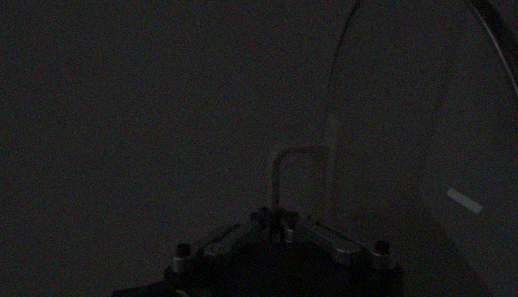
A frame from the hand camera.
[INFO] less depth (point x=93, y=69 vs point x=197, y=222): point x=93, y=69
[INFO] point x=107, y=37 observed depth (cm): 54.7
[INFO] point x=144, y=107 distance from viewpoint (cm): 59.9
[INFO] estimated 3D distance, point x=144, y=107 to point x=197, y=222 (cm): 29.3
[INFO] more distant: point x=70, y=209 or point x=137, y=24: point x=70, y=209
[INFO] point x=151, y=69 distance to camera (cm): 56.5
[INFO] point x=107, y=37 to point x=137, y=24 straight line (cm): 6.5
